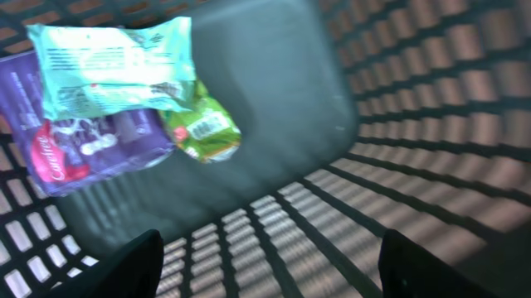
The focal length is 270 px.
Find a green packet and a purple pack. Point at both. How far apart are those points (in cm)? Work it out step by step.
Green packet: at (203, 131), depth ≈ 27.7 cm
Purple pack: at (78, 151), depth ≈ 24.0 cm
Offset in the image plane ≈ 10.7 cm
Depth offset = 27.7 - 24.0 = 3.7 cm
Total distance = √(offset in the image plane² + depth offset²) = √(10.7² + 3.7²) = 11.3 cm
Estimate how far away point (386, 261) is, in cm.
8.0
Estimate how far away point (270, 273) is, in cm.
19.0
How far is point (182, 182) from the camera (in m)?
0.316
